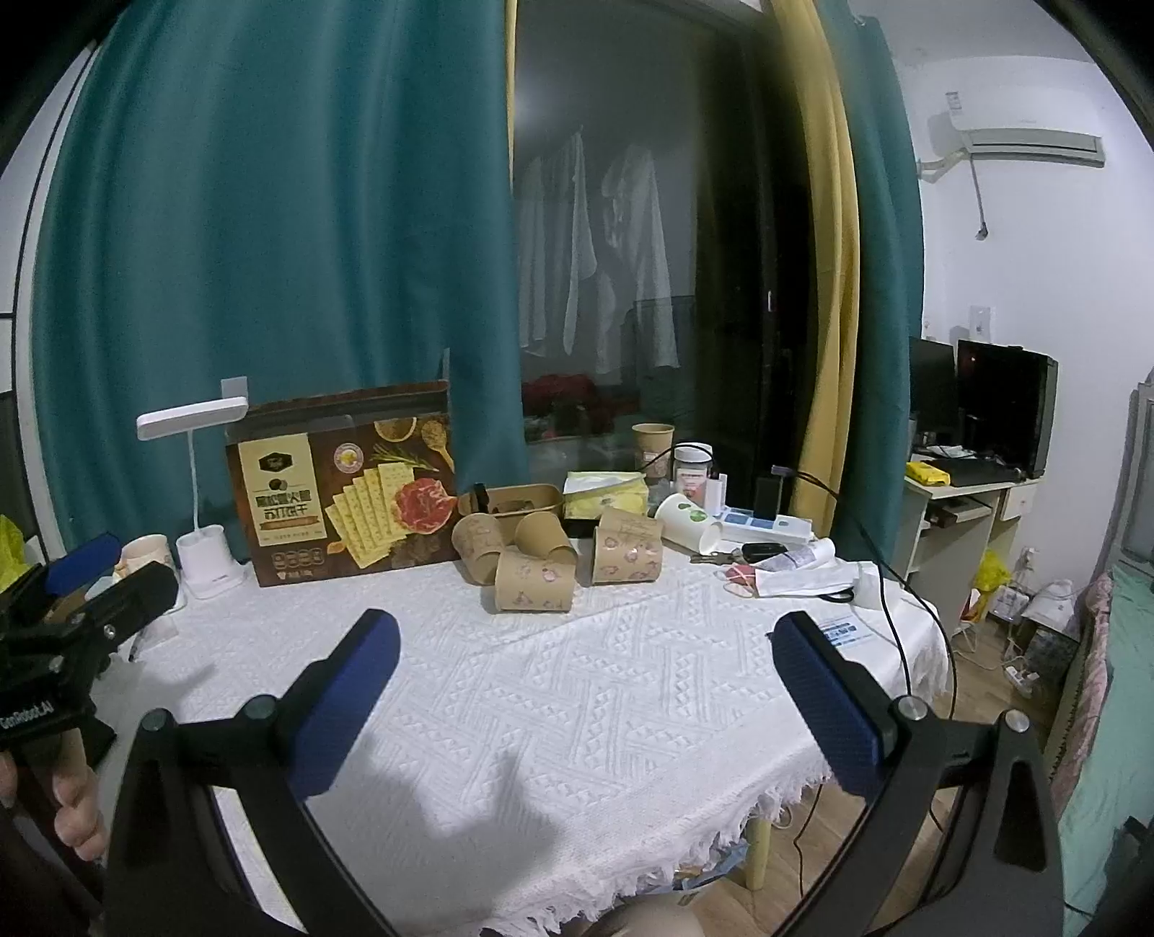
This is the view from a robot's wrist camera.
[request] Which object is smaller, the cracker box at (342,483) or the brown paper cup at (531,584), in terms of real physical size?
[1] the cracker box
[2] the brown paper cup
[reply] 2
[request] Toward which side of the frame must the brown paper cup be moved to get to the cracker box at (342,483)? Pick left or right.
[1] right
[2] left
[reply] 2
